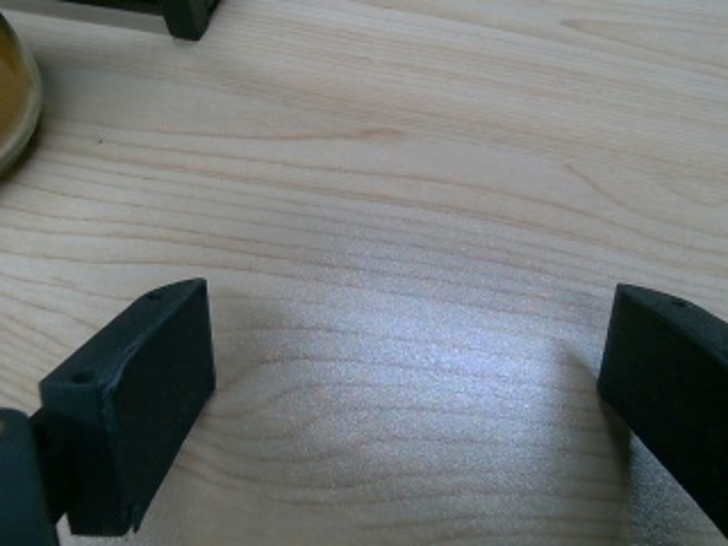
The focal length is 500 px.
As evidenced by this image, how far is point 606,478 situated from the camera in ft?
0.305

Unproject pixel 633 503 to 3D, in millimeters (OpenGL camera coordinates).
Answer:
(48, -41, -88)

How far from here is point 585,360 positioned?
0.105 meters

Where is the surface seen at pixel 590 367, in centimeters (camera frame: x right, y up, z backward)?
(4.8, -2.0, -10.4)

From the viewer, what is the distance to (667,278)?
0.114m

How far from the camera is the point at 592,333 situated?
0.107 m

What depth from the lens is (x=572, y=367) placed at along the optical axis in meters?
0.104

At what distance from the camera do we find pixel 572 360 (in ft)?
0.344

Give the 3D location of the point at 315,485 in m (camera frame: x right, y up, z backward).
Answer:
(-0.009, -0.040, -0.092)

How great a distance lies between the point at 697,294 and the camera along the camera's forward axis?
112mm

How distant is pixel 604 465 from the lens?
0.093m

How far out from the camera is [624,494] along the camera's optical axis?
0.294 ft
